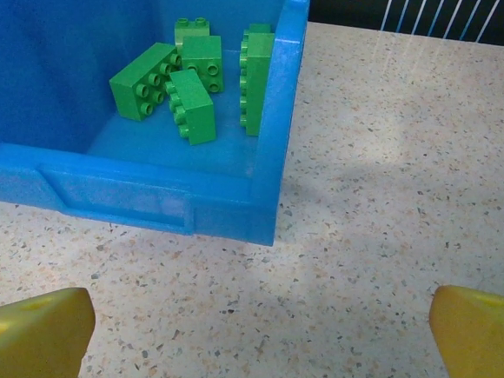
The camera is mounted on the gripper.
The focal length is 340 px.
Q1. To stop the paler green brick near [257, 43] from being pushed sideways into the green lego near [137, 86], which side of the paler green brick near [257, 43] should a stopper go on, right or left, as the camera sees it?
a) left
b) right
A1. a

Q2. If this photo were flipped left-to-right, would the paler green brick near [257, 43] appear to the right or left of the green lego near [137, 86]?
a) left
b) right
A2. a

